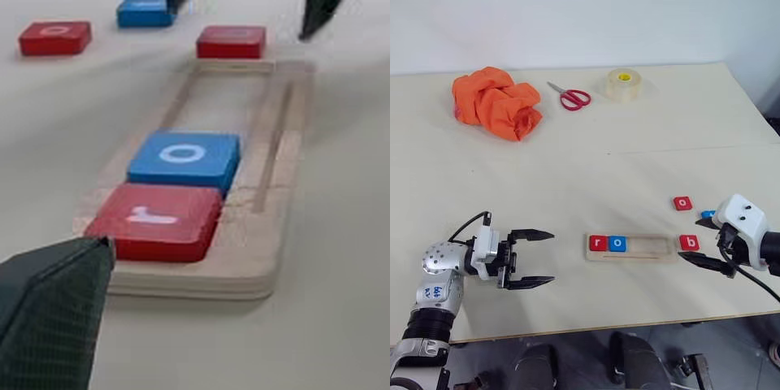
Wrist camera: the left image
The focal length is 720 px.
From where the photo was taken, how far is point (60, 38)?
1.196ft

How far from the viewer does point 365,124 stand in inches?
10.74

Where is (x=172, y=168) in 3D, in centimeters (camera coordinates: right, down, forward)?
(-0.6, -0.8, 22.3)

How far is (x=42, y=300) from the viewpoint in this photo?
7.8 cm

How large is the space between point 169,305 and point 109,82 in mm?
168

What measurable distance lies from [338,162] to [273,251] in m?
0.068

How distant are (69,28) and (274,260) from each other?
228 millimetres

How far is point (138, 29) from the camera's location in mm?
397

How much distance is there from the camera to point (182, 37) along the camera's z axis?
0.383 m

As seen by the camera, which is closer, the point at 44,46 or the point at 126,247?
the point at 126,247

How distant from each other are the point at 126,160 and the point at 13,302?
0.170m

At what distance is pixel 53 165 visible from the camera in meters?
0.260

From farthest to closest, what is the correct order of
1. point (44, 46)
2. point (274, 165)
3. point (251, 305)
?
point (44, 46) > point (274, 165) > point (251, 305)

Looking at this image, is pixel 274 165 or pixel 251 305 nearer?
pixel 251 305

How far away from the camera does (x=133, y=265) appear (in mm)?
192

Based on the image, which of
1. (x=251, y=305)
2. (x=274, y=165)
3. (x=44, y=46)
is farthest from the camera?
(x=44, y=46)

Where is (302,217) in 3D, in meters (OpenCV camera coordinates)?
(0.033, 0.007, 0.217)

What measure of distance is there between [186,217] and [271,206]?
1.11 inches

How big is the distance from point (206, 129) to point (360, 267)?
9.7cm

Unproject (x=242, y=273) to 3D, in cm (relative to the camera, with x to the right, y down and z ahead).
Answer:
(1.2, 2.0, 18.4)

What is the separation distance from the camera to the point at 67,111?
304 mm

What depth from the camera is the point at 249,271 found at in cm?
18.4
